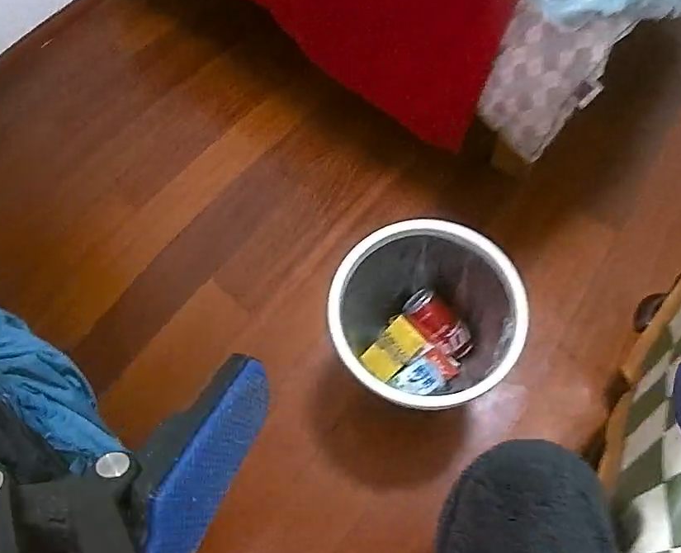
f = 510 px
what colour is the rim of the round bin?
white
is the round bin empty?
no, there are a few things inside it.
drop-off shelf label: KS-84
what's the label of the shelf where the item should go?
KS-84
Is the blue-and-white packet at (423, 379) less than 50 centimetres from the camera?
No.
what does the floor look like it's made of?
it looks like it's made of wooden boards.
Using depth, how far is the blue-and-white packet at (423, 379) from the red can at (438, 319)? In cm, please. A rough figure will do.
10 centimetres.
What's the depth of point (242, 512) in this frame? In cm, please. A rough figure will do.
74 centimetres.
Which is nearer in depth, the red can at (438, 319) or point (177, 308)?
The red can at (438, 319).
